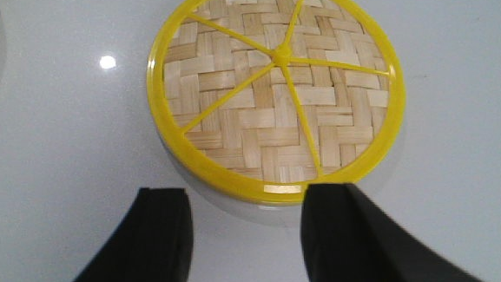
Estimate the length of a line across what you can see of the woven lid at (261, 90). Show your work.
Real size: about 21.9 cm
Endpoints: (158, 128), (389, 45)
Size in the image = sqrt((389 - 158)^2 + (128 - 45)^2) = 245 px
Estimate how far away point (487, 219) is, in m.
0.348
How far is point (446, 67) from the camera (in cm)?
41.0
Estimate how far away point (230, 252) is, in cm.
32.2
